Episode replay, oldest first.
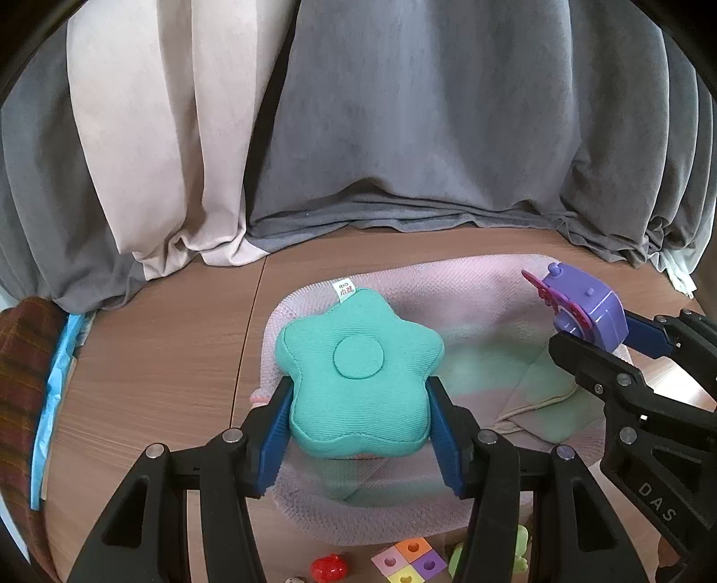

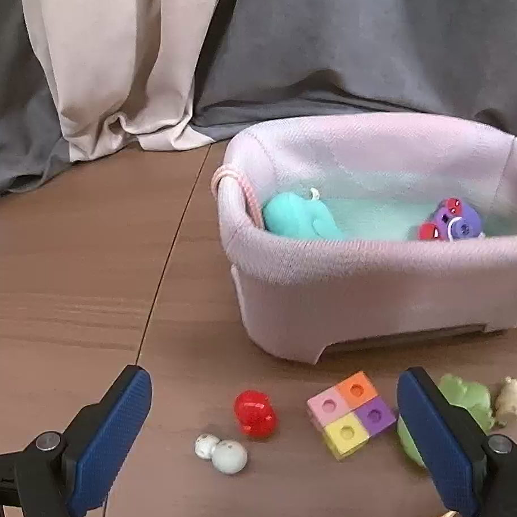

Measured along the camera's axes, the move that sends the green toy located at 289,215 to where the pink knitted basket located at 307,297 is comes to 0.6 cm right, 4.9 cm down and 5.7 cm back.
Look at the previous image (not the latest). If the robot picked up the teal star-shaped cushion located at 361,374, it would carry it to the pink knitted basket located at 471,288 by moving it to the right in the frame.
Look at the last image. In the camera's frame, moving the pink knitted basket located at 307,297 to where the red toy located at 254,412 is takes 2.7 cm left, 6.6 cm down and 1.9 cm forward.
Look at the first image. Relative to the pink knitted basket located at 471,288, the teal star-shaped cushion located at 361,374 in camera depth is closer.
